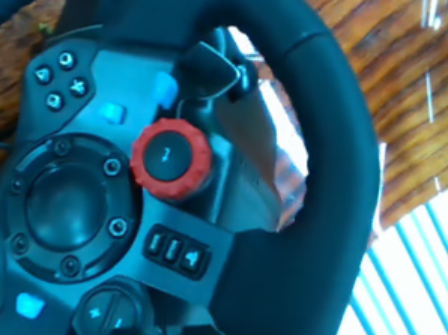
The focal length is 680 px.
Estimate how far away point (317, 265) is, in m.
0.258
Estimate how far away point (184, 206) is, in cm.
31.2
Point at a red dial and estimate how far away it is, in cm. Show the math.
Location: (170, 147)
Endpoints: (140, 135), (203, 183)
Apparent size = √((203 − 140)² + (183 − 135)²) = 79 px
Physical size ≈ 3.5 cm
Depth = focal length × physical size / apparent size = 680 × 3.5 / 79 = 30.1 cm
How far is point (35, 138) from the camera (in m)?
0.330
